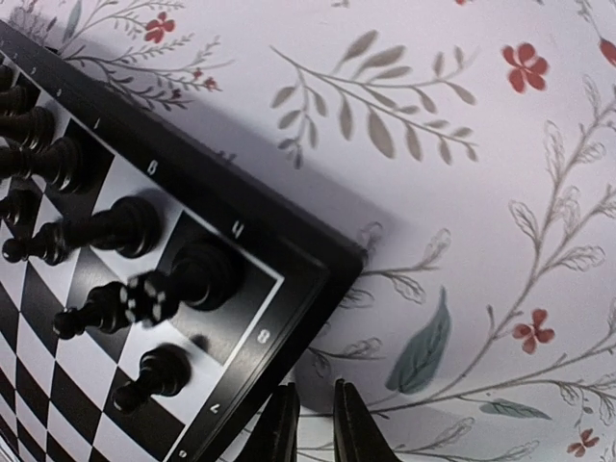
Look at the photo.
gripper has to go left to reach the board at (x=59, y=414)? Reply YES or NO.
YES.
To line the tool tip up with the board at (x=59, y=414), do you move up or down in the image?
down
Quick one: depth of the board at (x=59, y=414)? (in centimetres) Digits only.
12.2
